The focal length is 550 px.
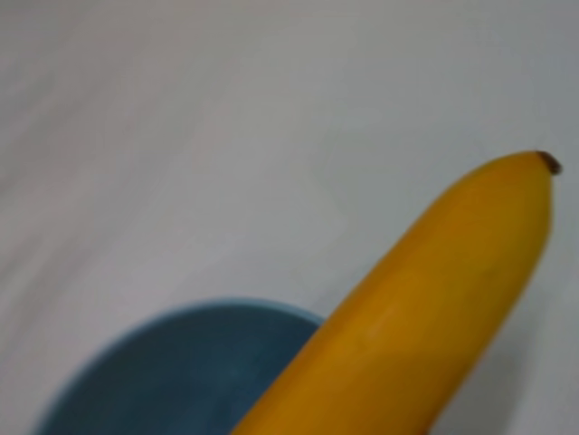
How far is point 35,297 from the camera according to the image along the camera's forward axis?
0.337m

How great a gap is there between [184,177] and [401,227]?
6.02 inches

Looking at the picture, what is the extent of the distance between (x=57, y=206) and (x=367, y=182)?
0.708 feet

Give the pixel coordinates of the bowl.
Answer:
(180, 372)

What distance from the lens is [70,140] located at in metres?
0.425

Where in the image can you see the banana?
[424, 309]

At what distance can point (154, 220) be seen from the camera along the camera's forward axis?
0.352 meters

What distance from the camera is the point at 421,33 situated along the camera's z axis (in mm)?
400

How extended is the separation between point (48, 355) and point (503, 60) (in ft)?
1.090

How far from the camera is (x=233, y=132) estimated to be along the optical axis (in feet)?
1.262

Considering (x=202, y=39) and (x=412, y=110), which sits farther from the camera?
(x=202, y=39)

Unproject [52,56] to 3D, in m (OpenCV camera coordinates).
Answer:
(-0.224, -0.150, 0.511)

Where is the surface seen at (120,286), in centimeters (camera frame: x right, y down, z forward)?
(-10.3, 4.0, 32.5)

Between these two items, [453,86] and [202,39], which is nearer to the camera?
[453,86]

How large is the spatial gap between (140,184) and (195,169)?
0.131ft

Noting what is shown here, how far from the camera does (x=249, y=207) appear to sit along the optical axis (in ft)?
1.111

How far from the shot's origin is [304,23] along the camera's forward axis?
444 mm

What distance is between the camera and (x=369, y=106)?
14.46 inches

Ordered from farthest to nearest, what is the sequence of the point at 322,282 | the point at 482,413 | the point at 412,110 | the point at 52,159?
the point at 52,159
the point at 412,110
the point at 322,282
the point at 482,413
